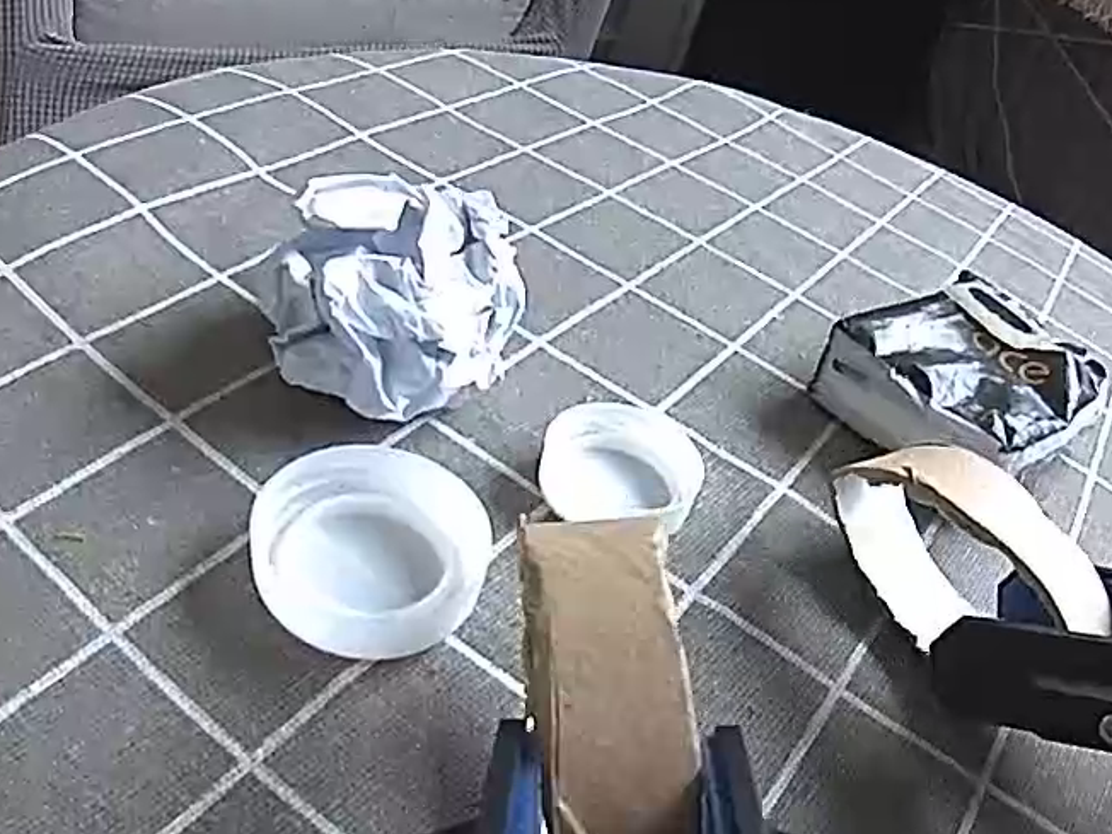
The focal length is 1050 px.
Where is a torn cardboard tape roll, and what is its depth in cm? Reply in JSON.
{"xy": [602, 650], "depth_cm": 12.1}
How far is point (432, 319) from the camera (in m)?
0.19
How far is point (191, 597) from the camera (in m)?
0.16
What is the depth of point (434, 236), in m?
0.19
